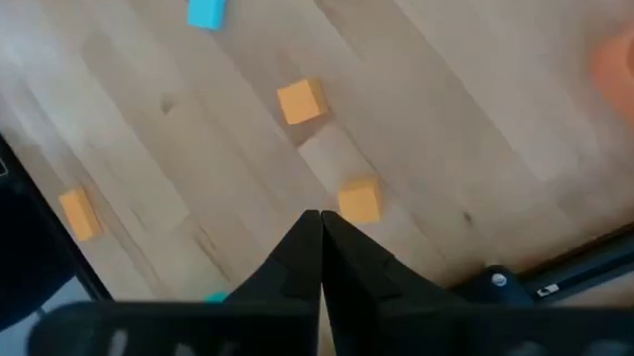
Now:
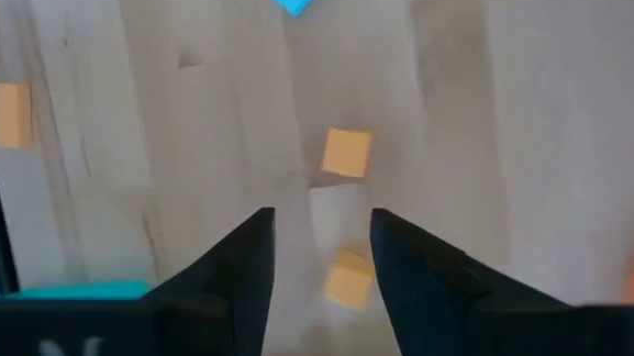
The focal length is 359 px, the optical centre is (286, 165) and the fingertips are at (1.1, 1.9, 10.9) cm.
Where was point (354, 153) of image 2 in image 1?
[305, 99]
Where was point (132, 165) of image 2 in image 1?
[170, 204]
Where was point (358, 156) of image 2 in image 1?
[308, 99]
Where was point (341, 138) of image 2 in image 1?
[288, 94]
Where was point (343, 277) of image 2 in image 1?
[351, 199]
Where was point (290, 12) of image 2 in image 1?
[211, 27]
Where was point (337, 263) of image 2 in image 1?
[341, 191]
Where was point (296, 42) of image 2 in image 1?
[229, 46]
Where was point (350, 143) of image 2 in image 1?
[297, 94]
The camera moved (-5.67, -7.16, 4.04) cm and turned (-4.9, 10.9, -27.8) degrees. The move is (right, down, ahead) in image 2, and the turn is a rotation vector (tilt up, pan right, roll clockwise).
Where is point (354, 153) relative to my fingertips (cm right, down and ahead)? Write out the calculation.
Match in image 1: (305, 99)
Lens distortion: small
Corrected for the turn = (305, 99) rotated by (4.9, -10.9, 27.8) degrees = (275, 68)
Shift in y = 68 - 153 = -85 px
Pixels from centre = 68 - 165 = -97 px
Depth = (focal length * move down - pixels from centre * move ahead) / shift = (359 * (-7.16) - (-97) * 4.04) / (-85) = (-2570.44 - (-391.88)) / (-85) = -2178.56 / (-85) = 25.6 cm
Right of the camera = (x - centre x) * depth / focal length = (354 - 286) * 25.6 / 359 = 4.8 cm
Down from the camera = (y - centre y) * depth / focal length = (153 - 165) * 25.6 / 359 = -0.9 cm
Offset = (right, down, depth) - fingertips = (4.8, -0.9, 25.6) - (1.1, 1.9, 10.9) = (3.7, -2.8, 14.7) cm
Is that point where the fingertips would close? no
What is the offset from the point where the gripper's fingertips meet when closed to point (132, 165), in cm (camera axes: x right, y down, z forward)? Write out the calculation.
Match in image 1: (170, 204)
Lens distortion: small
Corrected for the turn = (170, 204) rotated by (4.9, -10.9, 27.8) degrees = (93, 95)
Shift in y = 95 - 165 = -70 px
Pixels from centre = 95 - 165 = -70 px
Depth = (focal length * move down - pixels from centre * move ahead) / shift = (359 * (-7.16) - (-70) * 4.04) / (-70) = (-2570.44 - (-282.8)) / (-70) = -2287.64 / (-70) = 32.7 cm
Right of the camera = (x - centre x) * depth / focal length = (132 - 286) * 32.7 / 359 = -14.0 cm
Down from the camera = (y - centre y) * depth / focal length = (165 - 165) * 32.7 / 359 = 0.0 cm
Offset = (right, down, depth) - fingertips = (-14.0, 0.0, 32.7) - (1.1, 1.9, 10.9) = (-15.1, -1.9, 21.8) cm
Is that point where the fingertips would close? no
